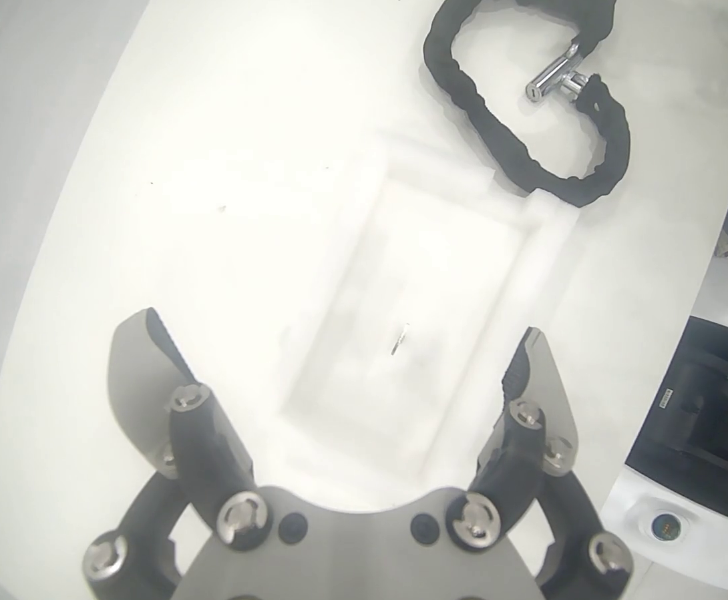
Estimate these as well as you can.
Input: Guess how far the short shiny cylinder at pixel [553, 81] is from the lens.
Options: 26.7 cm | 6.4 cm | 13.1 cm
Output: 26.7 cm
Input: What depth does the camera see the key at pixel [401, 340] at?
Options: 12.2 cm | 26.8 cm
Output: 26.8 cm
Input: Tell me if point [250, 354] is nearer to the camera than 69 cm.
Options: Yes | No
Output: Yes
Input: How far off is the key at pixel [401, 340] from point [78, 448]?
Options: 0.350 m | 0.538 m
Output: 0.350 m
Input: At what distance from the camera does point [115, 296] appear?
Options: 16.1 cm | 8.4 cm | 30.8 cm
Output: 30.8 cm
